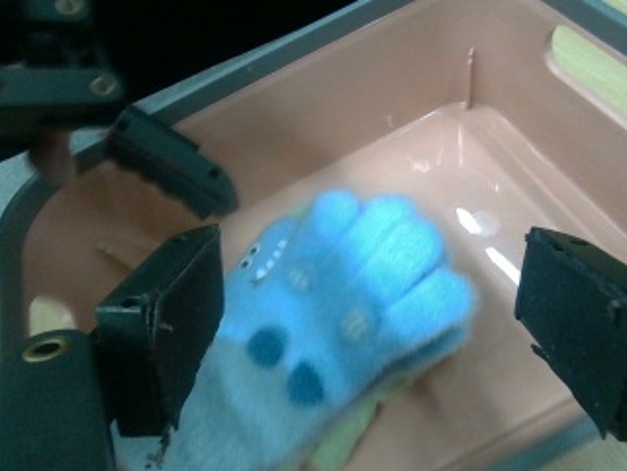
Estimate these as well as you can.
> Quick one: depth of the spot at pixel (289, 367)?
It's 14.5 cm away.
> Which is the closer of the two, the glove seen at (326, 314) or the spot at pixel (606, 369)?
The spot at pixel (606, 369) is nearer the lens.
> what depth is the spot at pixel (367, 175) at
About 25.6 cm.
